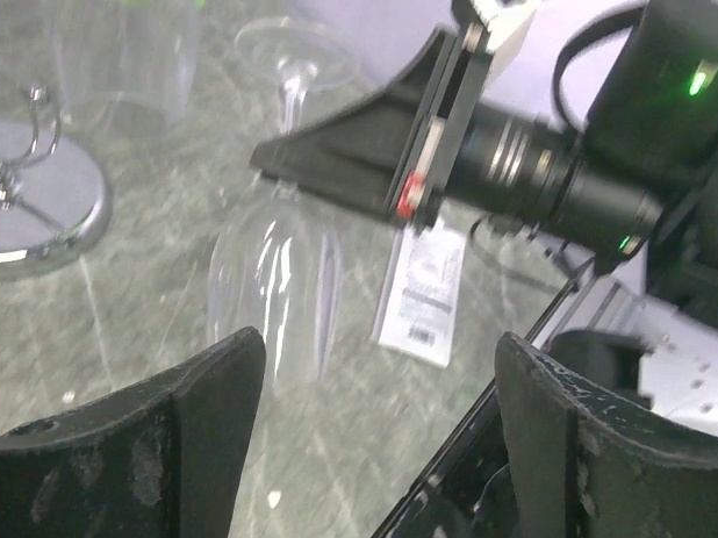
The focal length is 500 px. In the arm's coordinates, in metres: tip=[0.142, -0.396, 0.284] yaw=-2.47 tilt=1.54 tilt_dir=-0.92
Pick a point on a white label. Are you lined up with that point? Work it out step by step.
White label: pixel (416, 324)
Where the gripper would land if it went straight down: (233, 517)
Gap right in the picture ≈ 0.136 m
Gap up in the picture ≈ 0.183 m
Picture right, in the arm's axes = (cos(yaw), sin(yaw)) = (cos(-2.47), sin(-2.47)) = (-0.783, -0.622)
Picture up, in the arm's axes = (-sin(yaw), cos(yaw)) = (0.622, -0.783)
Move = gap right × picture right + gap up × picture up = 0.136 × (-0.783, -0.622) + 0.183 × (0.622, -0.783) = (0.007, -0.228) m
Goal = tip + move = (0.142, -0.396) + (0.007, -0.228) = (0.149, -0.624) m
Distance to move = √(0.007² + (-0.228)²) = 0.228 m
Lined up (within 0.02 m)? 0.228 ≥ 0.02, so no
